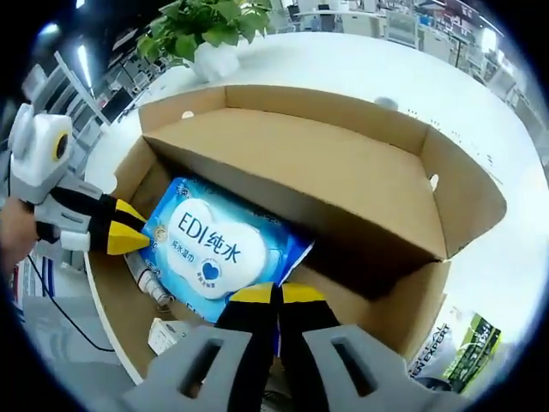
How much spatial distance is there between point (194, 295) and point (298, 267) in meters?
0.094

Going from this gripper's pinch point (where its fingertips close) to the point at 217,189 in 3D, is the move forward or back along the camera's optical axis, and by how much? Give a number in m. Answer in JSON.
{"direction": "forward", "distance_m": 0.036}

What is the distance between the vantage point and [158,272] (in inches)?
5.90

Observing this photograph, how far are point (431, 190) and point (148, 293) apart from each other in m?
0.273

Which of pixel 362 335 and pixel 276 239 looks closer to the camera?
pixel 362 335

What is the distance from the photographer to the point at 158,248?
0.514 ft

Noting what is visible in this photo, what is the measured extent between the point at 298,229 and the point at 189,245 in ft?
0.325

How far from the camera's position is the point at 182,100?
0.656 feet

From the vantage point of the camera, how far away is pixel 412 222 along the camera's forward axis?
0.207ft

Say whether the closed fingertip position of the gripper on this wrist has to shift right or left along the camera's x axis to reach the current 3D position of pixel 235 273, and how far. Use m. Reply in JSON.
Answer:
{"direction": "left", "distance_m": 0.041}

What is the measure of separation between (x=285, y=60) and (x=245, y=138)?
0.410m

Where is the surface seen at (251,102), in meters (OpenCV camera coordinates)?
(-0.035, -0.149, 0.237)

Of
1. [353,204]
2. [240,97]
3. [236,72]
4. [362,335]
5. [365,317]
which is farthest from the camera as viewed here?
[236,72]

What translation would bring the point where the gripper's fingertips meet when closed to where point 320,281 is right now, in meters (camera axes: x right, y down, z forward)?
(0.026, 0.009, 0.008)

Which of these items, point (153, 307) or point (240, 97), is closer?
point (153, 307)

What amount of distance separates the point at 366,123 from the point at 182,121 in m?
0.229

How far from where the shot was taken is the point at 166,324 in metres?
0.093

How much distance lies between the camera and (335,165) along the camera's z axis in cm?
10.1

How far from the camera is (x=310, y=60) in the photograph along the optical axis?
343 millimetres

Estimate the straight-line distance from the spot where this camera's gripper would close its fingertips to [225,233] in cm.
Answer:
6.2

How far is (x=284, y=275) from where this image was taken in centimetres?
11.6

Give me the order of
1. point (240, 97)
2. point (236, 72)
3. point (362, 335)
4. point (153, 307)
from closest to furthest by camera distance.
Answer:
point (362, 335)
point (153, 307)
point (240, 97)
point (236, 72)

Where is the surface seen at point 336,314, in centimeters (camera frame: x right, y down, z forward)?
(4.9, 8.9, 11.9)

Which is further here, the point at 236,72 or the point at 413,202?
the point at 236,72

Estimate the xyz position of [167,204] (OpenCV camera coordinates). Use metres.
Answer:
(-0.117, 0.002, 0.172)

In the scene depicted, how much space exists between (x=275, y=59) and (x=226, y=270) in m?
0.526

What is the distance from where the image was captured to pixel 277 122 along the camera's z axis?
0.597 feet
